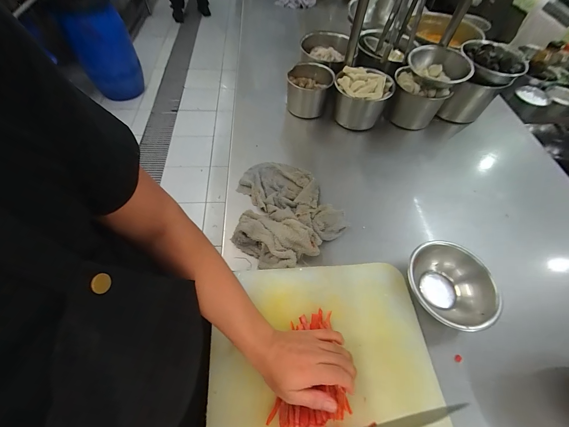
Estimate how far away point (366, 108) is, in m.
0.667
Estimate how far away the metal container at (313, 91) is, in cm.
74.1
